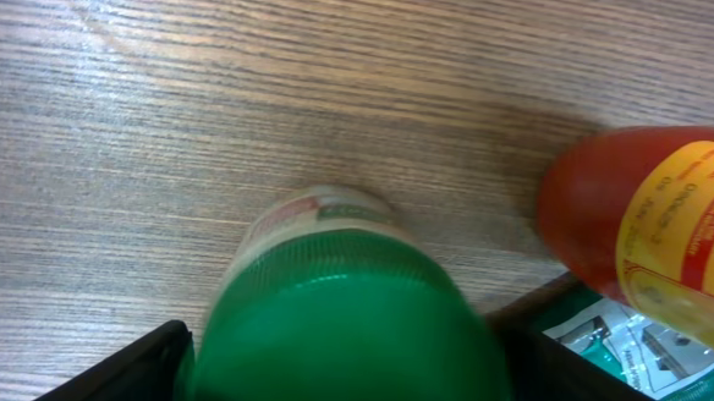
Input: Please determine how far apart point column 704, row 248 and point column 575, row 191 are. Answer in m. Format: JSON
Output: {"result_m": 0.046}
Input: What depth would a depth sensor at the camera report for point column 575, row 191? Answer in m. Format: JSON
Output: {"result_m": 0.134}
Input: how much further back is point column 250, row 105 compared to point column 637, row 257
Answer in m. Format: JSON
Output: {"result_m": 0.035}
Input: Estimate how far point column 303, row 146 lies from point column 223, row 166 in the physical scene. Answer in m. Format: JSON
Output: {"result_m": 0.031}
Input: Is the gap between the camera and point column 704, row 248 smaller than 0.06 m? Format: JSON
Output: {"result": false}
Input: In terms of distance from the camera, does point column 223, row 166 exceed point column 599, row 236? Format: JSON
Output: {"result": true}
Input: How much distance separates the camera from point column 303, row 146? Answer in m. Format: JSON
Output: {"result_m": 0.147}
